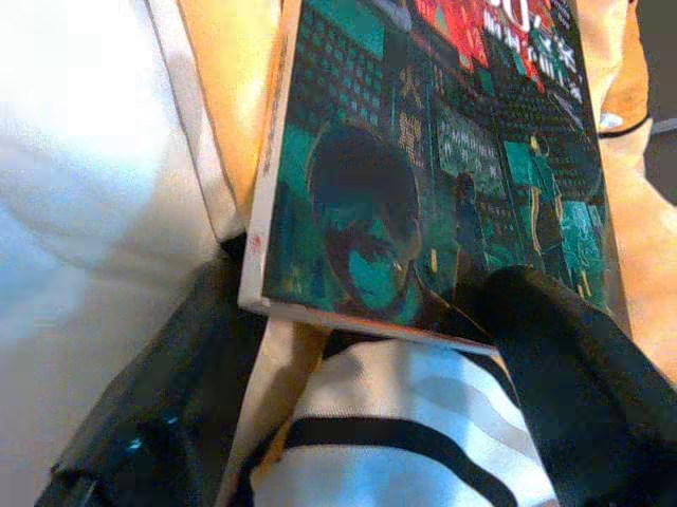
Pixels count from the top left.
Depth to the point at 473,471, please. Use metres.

Roughly 0.101 m

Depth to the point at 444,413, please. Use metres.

Roughly 0.099 m

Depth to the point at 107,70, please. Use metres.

Roughly 0.082 m

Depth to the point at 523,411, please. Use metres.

Roughly 0.089 m

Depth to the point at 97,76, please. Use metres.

Roughly 0.080 m

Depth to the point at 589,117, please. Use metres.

Roughly 0.179 m

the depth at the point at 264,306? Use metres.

Roughly 0.074 m

